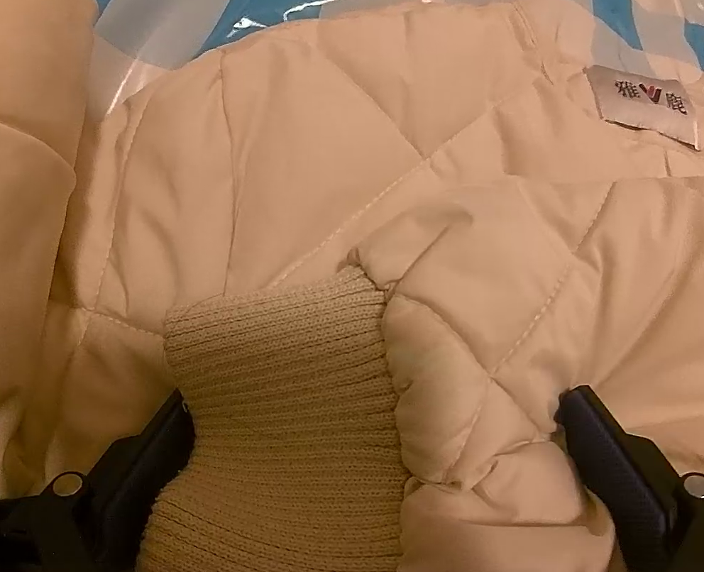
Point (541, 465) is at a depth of 3 inches.
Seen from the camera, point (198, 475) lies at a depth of 4 inches.
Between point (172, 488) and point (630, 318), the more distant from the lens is point (630, 318).
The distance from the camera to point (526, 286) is 4 inches.
